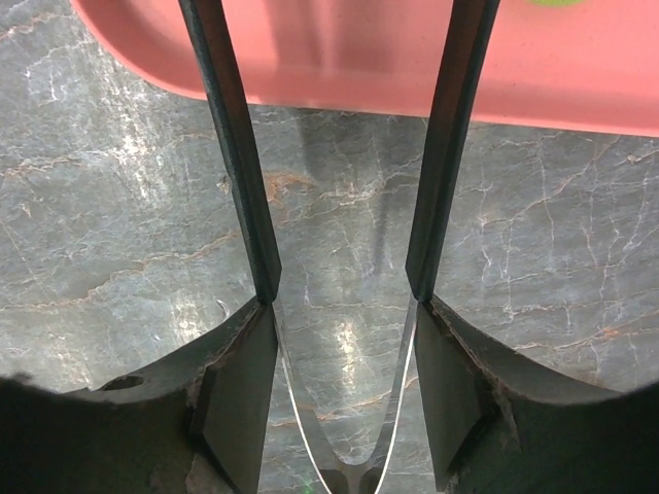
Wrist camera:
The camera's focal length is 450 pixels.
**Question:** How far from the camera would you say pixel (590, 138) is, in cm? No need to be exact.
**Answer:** 16 cm or so.

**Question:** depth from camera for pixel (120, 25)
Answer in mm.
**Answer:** Looks like 123 mm.

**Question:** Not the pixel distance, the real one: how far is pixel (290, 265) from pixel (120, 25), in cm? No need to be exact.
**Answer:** 10 cm

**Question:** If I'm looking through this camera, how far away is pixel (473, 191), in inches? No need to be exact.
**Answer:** It's roughly 7 in from the lens.

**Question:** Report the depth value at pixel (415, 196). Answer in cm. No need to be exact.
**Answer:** I'd estimate 17 cm.

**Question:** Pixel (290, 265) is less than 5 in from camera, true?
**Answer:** no

